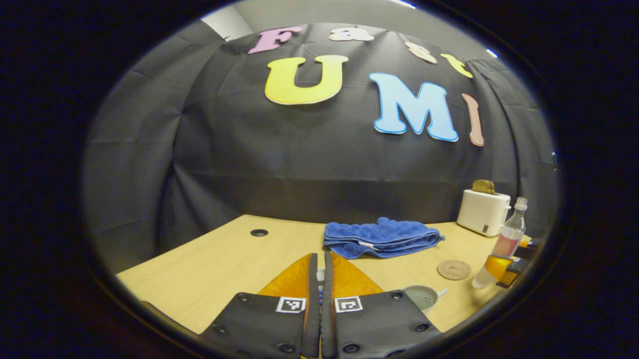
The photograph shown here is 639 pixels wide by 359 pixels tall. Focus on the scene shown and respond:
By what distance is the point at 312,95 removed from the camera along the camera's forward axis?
1.657 ft

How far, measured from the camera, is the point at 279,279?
88mm

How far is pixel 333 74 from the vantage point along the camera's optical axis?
0.493 m

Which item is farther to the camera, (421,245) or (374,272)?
(421,245)

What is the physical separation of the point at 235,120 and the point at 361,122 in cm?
48.7

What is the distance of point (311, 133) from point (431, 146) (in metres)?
0.460

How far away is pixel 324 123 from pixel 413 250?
543 millimetres

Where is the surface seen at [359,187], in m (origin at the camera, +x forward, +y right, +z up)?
(0.545, 0.139, -0.019)

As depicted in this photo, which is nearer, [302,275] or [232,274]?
[302,275]

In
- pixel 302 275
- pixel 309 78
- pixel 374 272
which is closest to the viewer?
pixel 302 275

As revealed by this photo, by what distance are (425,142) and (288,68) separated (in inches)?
25.97

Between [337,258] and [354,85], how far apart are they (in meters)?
0.644

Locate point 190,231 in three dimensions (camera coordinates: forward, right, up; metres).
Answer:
(0.557, -0.633, -0.271)

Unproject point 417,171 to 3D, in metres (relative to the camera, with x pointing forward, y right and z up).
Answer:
(0.509, 0.361, 0.049)

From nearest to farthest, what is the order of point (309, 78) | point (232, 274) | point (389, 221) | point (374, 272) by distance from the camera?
point (232, 274) → point (374, 272) → point (389, 221) → point (309, 78)

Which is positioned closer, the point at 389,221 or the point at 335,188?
the point at 389,221

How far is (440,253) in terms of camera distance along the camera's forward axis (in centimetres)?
30.6

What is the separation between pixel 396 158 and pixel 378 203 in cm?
19.4

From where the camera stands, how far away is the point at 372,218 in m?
0.560

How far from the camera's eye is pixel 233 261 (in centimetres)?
28.0

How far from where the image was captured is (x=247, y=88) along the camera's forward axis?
20.19 inches

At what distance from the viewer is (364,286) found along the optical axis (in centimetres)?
7.8

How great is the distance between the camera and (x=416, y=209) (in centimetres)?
53.1
